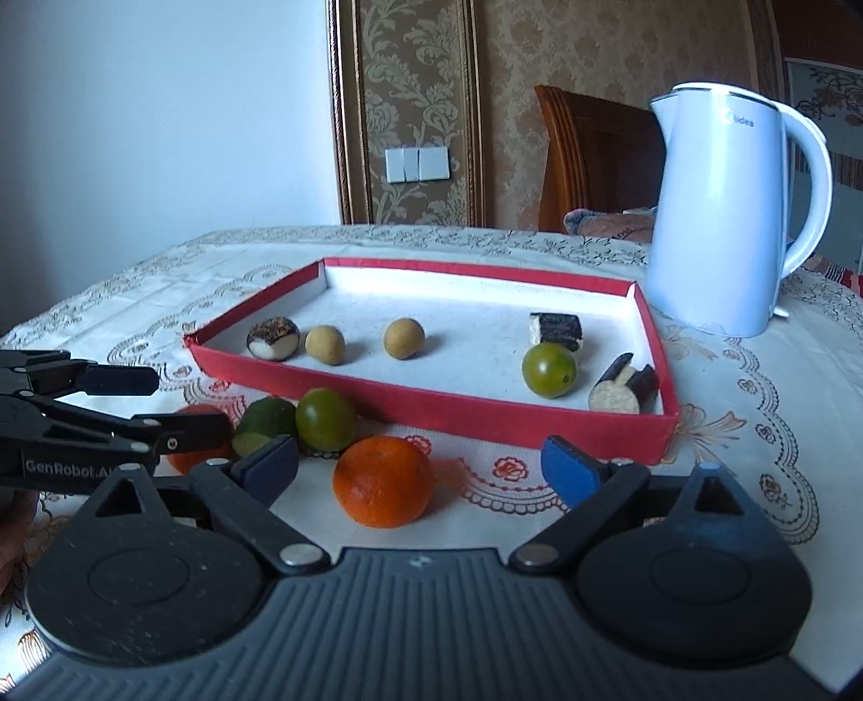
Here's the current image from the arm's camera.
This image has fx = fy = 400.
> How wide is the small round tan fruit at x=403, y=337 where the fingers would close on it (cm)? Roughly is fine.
3 cm
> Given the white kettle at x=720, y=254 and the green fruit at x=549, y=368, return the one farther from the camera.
the white kettle
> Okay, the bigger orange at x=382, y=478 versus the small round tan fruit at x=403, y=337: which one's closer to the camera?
the bigger orange
